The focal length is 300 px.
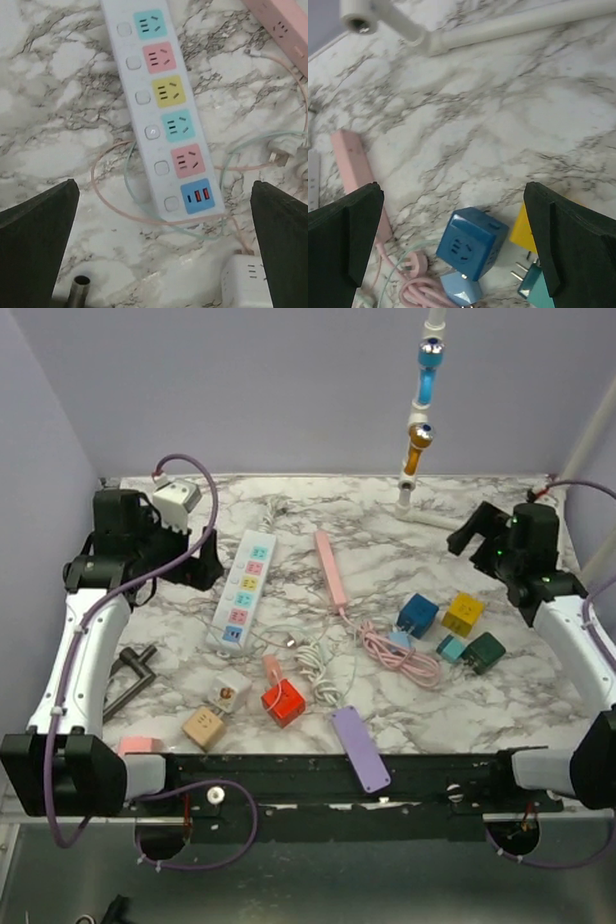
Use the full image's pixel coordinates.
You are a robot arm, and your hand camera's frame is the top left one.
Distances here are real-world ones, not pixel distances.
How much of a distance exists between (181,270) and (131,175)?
0.133 metres

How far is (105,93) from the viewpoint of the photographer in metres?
0.378

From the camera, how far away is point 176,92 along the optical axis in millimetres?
347

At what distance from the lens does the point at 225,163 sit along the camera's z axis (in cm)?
37.6

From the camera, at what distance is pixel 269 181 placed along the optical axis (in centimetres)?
37.7

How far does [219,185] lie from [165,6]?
0.754ft

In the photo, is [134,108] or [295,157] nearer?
[134,108]

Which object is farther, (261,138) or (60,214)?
(261,138)

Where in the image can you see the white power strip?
(164, 109)

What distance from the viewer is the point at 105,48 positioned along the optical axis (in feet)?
1.251

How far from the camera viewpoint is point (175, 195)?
0.339 m

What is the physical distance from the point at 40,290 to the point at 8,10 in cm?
38.0

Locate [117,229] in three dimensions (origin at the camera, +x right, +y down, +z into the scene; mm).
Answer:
(-43, 92, 368)

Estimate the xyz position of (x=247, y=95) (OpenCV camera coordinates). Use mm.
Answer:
(122, -77, 382)

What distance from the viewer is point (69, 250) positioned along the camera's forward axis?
36.6 centimetres

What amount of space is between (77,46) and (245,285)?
0.343m

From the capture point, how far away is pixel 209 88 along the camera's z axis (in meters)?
0.381

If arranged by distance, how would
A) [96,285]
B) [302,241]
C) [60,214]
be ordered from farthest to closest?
[96,285] → [60,214] → [302,241]
